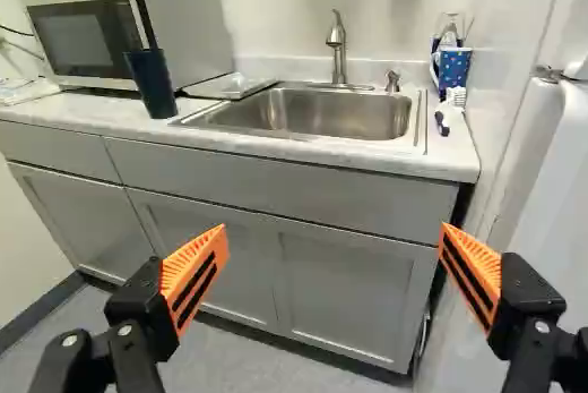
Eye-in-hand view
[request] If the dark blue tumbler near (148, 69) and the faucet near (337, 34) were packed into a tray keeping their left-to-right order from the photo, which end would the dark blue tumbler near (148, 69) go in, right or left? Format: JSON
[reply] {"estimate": "left"}
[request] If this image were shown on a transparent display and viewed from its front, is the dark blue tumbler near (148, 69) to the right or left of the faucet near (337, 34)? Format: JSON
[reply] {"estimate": "left"}
